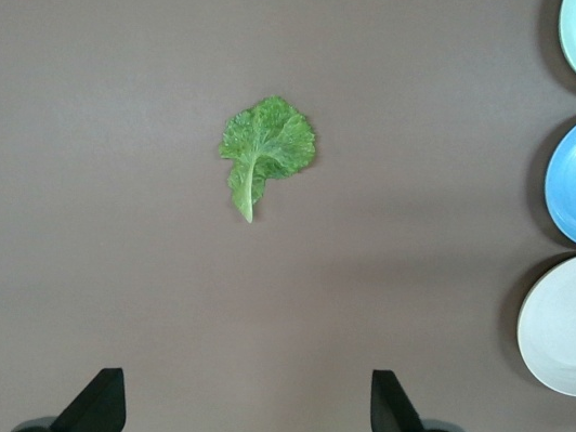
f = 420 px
Q1. How far off is the spot at pixel column 218, row 39 from whoever took this picture?
A1. Roughly 57.4 cm

Q2. For this image, determine the depth of the spot at pixel column 208, row 273.
A2. Roughly 62.5 cm

Q3. please estimate depth for the spot at pixel column 65, row 375
A3. Roughly 65.0 cm

Q4. Range to the spot at pixel column 533, row 424?
A4. Roughly 66.2 cm

